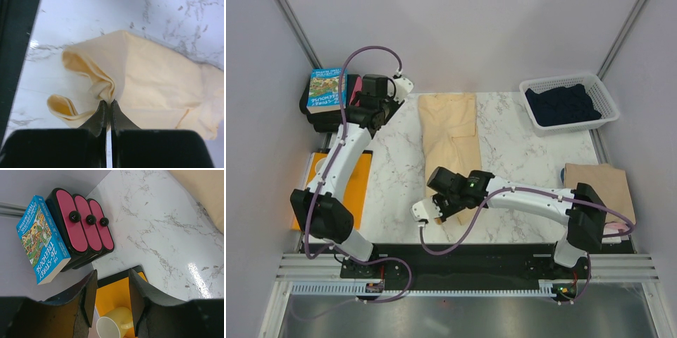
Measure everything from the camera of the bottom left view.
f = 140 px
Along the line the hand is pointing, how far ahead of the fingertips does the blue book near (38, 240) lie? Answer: 17 centimetres
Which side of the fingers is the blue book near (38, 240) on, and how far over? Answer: 19 centimetres to the left
